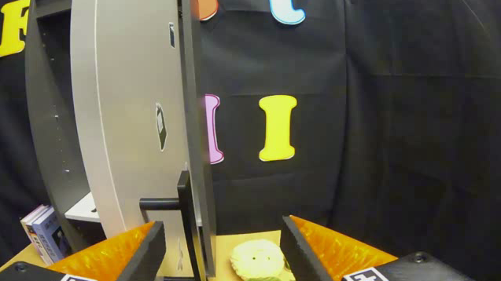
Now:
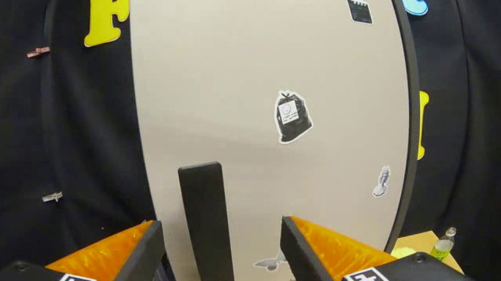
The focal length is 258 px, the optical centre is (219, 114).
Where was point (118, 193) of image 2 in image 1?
[27, 185]
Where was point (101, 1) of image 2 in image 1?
[12, 16]
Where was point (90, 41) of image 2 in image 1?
[1, 52]
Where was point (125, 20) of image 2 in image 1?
[28, 33]
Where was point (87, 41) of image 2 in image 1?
out of view
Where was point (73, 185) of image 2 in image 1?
out of view
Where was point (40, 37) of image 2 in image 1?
out of view
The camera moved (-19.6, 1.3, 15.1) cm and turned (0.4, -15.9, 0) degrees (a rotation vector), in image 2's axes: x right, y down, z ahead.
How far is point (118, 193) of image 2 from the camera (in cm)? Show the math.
In image 1: (27, 185)
Lens distortion: too large to triangulate
Depth by eye ≈ 88.0 cm
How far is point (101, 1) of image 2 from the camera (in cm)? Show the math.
In image 1: (12, 16)
Lens distortion: too large to triangulate
Depth by eye ≈ 81.5 cm
